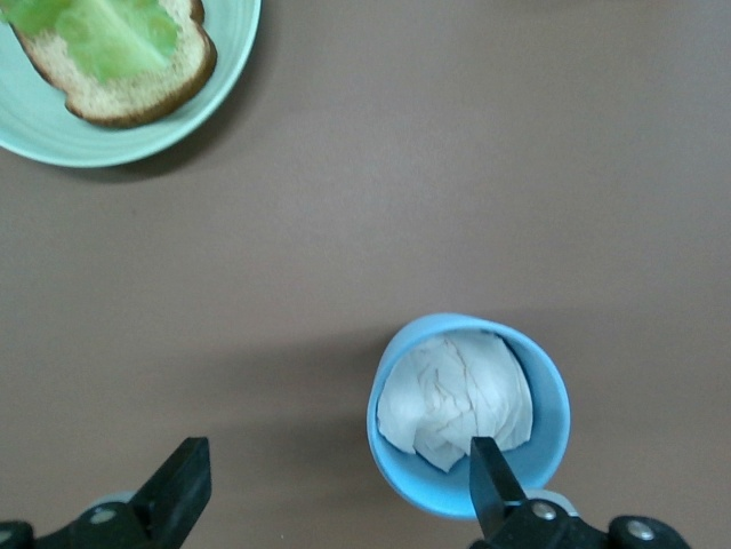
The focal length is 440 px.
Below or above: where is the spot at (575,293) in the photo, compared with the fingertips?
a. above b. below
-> a.
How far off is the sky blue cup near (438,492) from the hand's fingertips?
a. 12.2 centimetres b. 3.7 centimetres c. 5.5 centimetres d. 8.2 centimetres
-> c.
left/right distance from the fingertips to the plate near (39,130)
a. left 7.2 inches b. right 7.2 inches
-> a.
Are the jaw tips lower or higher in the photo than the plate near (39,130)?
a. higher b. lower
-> b.
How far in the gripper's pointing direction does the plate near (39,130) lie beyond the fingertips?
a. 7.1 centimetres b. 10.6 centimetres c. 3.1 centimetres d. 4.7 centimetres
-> b.
